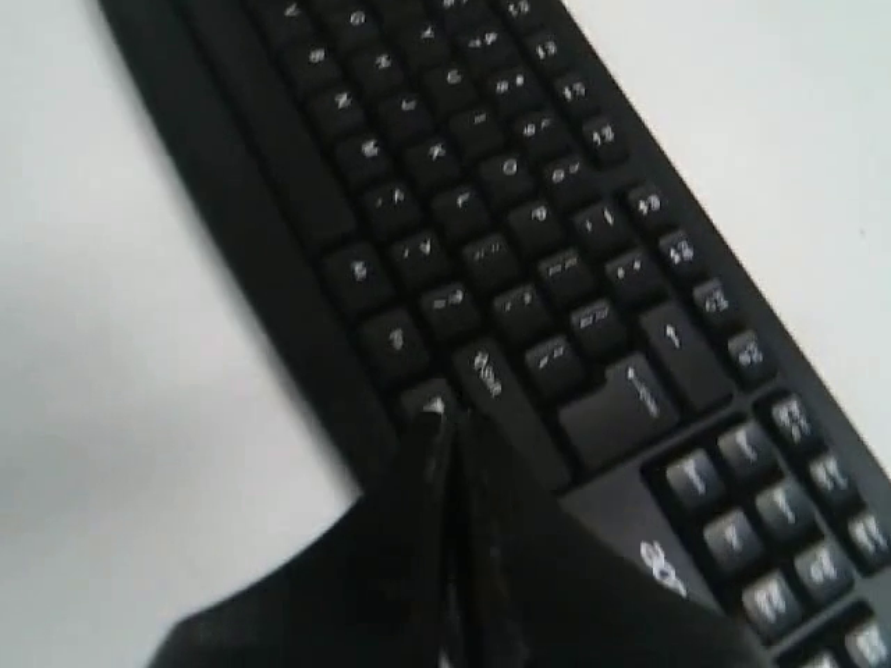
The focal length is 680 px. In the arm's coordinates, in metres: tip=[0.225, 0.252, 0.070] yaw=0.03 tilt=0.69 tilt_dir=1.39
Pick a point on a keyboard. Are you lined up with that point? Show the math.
Keyboard: pixel (450, 221)
Where the gripper would land if it went straight down: (403, 508)
Offset right in the image ≈ 0.012 m
Offset up in the image ≈ 0.084 m
Image right, in the arm's axes = (cos(yaw), sin(yaw)) = (cos(0.03), sin(0.03)) = (1.000, 0.030)
Image up, in the arm's axes = (-sin(yaw), cos(yaw)) = (-0.030, 1.000)
Move = offset right × image right + offset up × image up = 0.012 × (1.000, 0.030) + 0.084 × (-0.030, 1.000) = (0.009, 0.084) m
New position = tip + move = (0.225, 0.252) + (0.009, 0.084) = (0.234, 0.336) m
Length of the move = √(0.009² + 0.084²) = 0.084 m
Lined up (within 0.02 m)? 0.084 ≥ 0.02, so no
